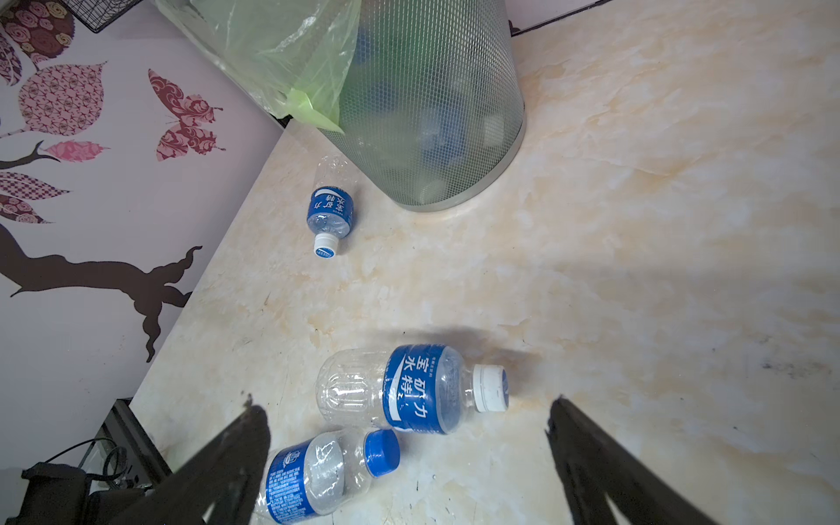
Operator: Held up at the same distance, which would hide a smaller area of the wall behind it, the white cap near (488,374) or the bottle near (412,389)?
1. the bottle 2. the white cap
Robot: 2
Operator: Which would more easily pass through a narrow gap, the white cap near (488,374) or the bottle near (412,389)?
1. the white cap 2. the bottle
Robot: 1
